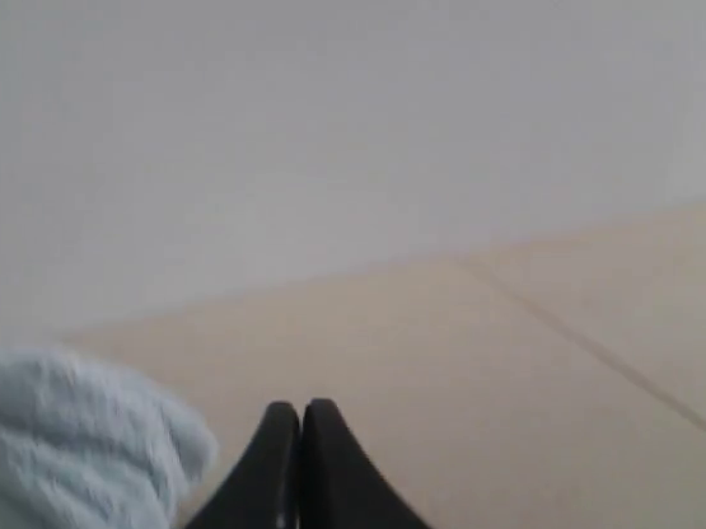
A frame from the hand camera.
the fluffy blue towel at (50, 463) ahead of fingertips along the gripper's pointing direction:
8.5 cm
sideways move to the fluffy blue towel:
left: 8.8 cm
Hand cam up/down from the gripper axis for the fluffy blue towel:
down
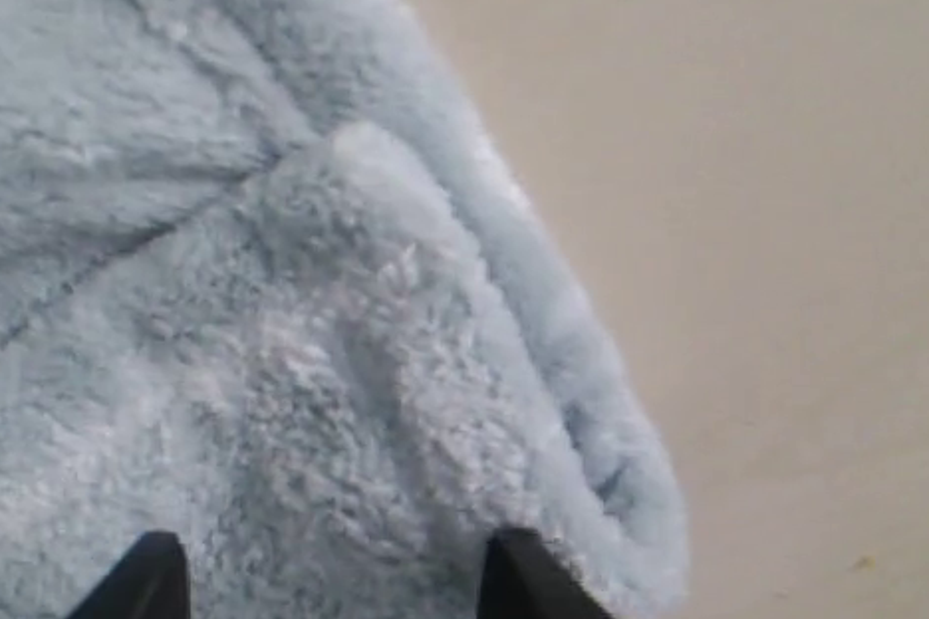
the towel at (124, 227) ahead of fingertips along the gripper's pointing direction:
1.7 cm
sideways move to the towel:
left: 2.6 cm
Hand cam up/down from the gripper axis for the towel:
up
